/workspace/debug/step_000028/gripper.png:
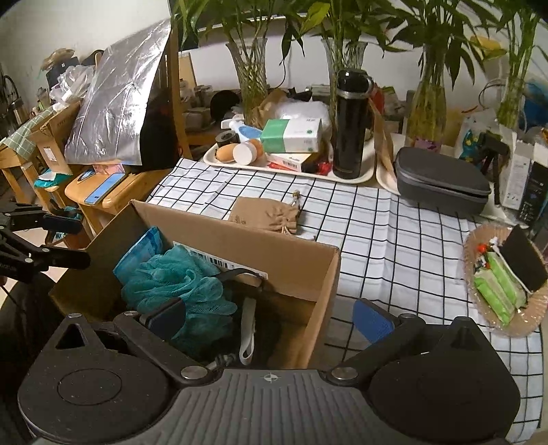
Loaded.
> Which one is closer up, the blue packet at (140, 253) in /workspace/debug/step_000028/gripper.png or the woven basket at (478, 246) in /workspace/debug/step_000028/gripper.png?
The nearer one is the blue packet.
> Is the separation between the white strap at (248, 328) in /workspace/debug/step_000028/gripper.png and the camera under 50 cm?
Yes
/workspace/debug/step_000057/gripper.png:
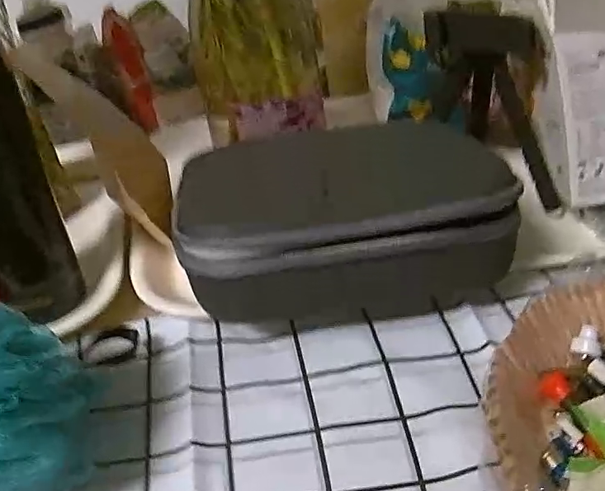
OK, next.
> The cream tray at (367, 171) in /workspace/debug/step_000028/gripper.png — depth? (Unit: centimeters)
The camera is 54.4 cm from the cream tray at (367, 171) in /workspace/debug/step_000028/gripper.png.
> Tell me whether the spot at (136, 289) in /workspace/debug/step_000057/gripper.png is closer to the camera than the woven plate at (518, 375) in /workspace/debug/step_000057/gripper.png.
No
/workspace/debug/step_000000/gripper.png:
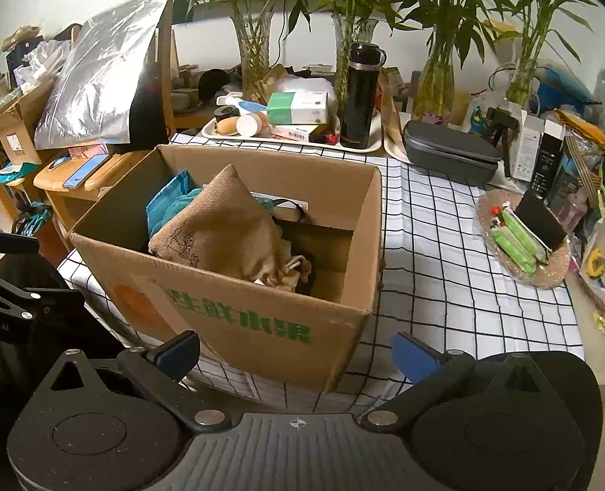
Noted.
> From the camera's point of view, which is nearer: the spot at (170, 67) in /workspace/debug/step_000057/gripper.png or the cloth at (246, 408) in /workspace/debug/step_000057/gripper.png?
The cloth at (246, 408) in /workspace/debug/step_000057/gripper.png is nearer the lens.
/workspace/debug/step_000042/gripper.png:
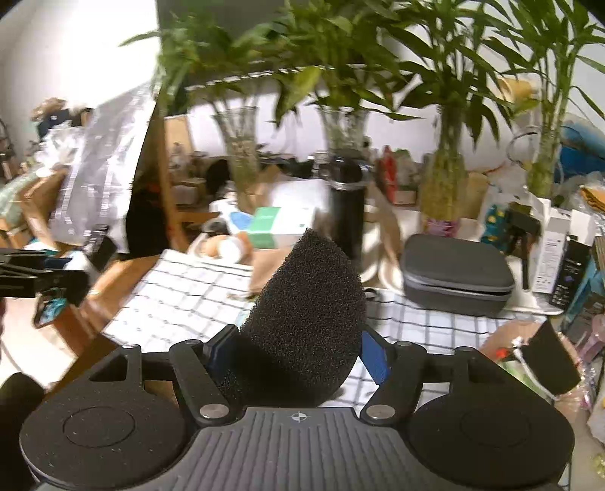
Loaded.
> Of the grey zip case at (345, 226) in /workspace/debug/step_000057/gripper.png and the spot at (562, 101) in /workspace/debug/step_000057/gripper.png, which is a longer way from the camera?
The spot at (562, 101) in /workspace/debug/step_000057/gripper.png, by depth.
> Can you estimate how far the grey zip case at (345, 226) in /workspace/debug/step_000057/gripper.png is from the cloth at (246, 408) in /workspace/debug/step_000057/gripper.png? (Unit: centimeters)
Looks like 11.2 cm.
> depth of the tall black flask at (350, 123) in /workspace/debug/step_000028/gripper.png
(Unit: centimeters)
I'd say 45.1 cm.
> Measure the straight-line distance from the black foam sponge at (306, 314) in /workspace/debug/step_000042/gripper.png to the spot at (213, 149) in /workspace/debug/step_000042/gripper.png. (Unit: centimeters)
Estimated: 136.6 cm.
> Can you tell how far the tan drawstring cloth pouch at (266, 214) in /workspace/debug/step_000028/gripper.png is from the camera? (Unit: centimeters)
It's 46.4 cm away.
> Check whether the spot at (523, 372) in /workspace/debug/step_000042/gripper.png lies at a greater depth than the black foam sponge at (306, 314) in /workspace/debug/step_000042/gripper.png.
Yes
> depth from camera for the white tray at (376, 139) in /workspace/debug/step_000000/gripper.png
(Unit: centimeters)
It's roughly 64.7 cm from the lens.
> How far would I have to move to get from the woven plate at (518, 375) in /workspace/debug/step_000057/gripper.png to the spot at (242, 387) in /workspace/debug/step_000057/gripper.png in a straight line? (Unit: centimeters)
Approximately 15.5 cm.
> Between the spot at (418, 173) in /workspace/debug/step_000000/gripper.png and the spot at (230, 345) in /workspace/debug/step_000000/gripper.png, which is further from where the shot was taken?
The spot at (418, 173) in /workspace/debug/step_000000/gripper.png, it's more distant.
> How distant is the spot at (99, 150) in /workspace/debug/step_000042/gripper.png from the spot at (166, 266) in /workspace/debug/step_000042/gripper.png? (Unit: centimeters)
They're about 51.7 cm apart.
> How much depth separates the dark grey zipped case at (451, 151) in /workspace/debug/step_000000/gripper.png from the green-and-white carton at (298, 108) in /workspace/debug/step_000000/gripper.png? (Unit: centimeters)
The green-and-white carton at (298, 108) in /workspace/debug/step_000000/gripper.png is farther by 9.0 cm.
